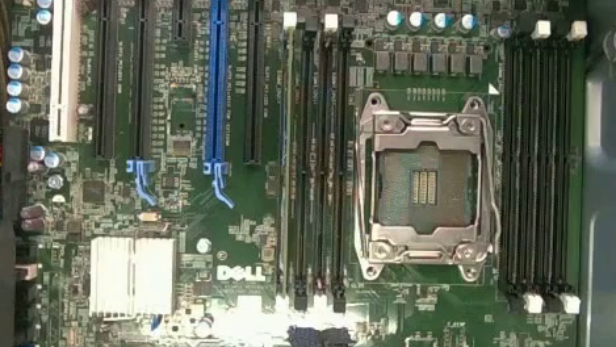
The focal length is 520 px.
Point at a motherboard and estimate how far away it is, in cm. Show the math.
Pixel: (305, 122)
Edges: (30, 153), (579, 164)
Size in pixels = √((579 - 30)² + (164 - 153)²) = 549 px
True size ≈ 30.7 cm
Depth = focal length · true size / size in pixels = 520 · 30.7 / 549 = 29.1 cm
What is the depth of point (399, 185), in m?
0.289
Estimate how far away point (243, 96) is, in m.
0.290
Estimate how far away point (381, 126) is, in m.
0.287
